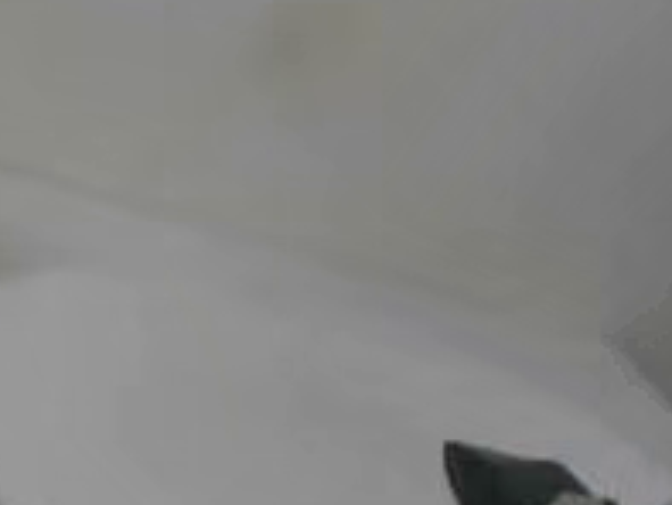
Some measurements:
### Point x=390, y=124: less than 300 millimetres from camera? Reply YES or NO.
NO

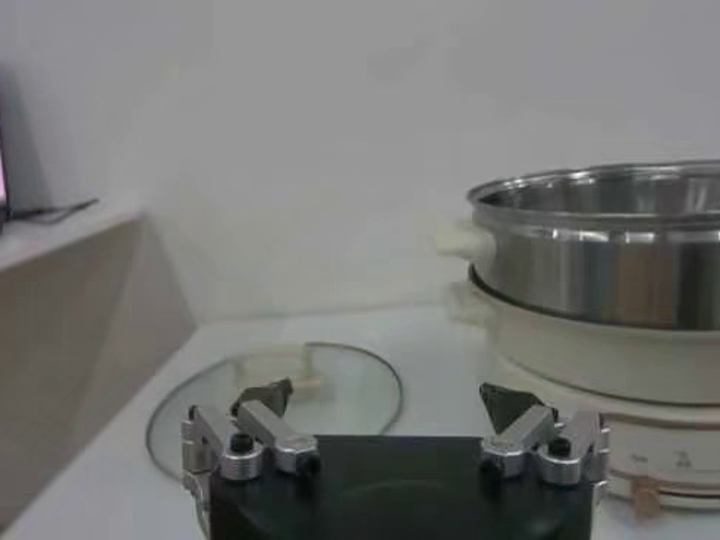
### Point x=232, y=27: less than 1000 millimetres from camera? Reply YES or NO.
YES

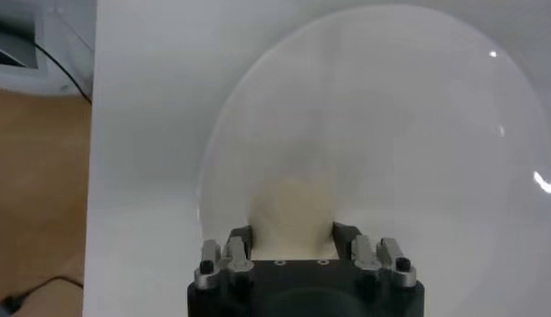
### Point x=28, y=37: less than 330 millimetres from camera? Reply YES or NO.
NO

